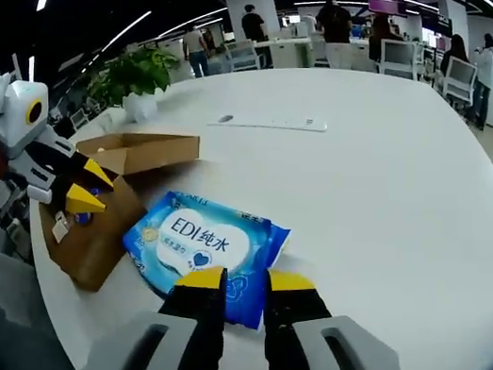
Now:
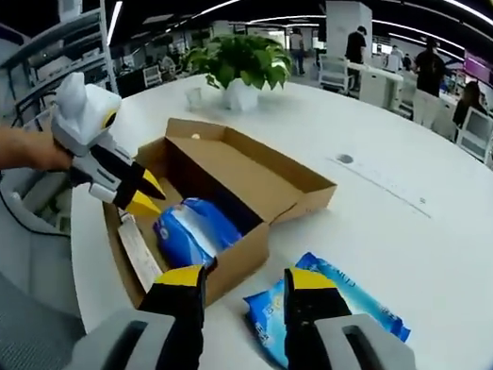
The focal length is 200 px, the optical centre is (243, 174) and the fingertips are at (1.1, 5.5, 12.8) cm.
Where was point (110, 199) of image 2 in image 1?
[47, 200]
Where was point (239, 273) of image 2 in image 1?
[122, 224]
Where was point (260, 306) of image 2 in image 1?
[131, 240]
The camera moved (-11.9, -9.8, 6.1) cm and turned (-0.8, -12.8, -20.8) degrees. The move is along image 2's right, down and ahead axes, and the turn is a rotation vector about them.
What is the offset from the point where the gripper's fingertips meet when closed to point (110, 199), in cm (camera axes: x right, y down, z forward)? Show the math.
Same point in image 1: (47, 200)
Lens distortion: too large to triangulate
Depth by eye ≈ 19.4 cm
Right of the camera ≈ -15.4 cm
Down from the camera ≈ 2.9 cm
Offset = (right, down, depth) - fingertips = (-15.4, 2.9, 19.4) - (1.1, 5.5, 12.8) = (-16.5, -2.6, 6.6) cm
Is that point where the fingertips would close? no
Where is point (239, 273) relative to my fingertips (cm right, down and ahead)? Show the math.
Same point in image 1: (122, 224)
Lens distortion: too large to triangulate
Depth by eye ≈ 20.5 cm
Right of the camera ≈ -0.4 cm
Down from the camera ≈ 11.1 cm
Offset = (right, down, depth) - fingertips = (-0.4, 11.1, 20.5) - (1.1, 5.5, 12.8) = (-1.5, 5.6, 7.7) cm
Is that point where the fingertips would close? no
